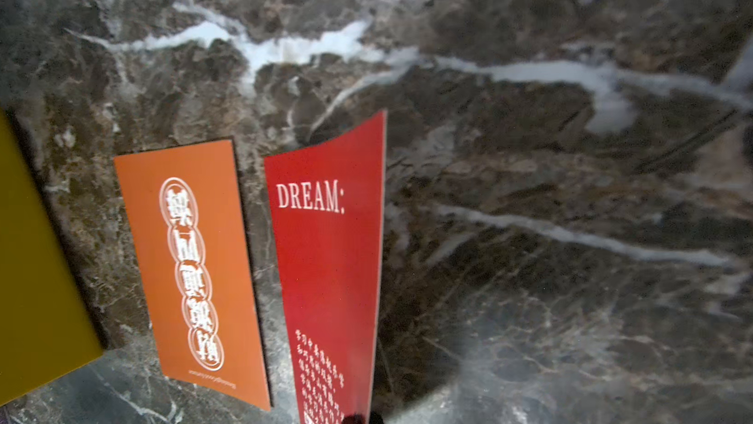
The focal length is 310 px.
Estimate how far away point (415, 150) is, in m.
0.11
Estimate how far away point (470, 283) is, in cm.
11.5
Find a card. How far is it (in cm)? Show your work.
Location: (179, 185)
Opposite edges: (172, 148), (208, 387)
Span in the image = √((208 - 172)² + (387 - 148)²) = 242 px
Physical span ≈ 14.1 cm
Depth = focal length · physical span / span in the image = 310 · 14.1 / 242 = 18.1 cm
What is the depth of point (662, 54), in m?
0.08
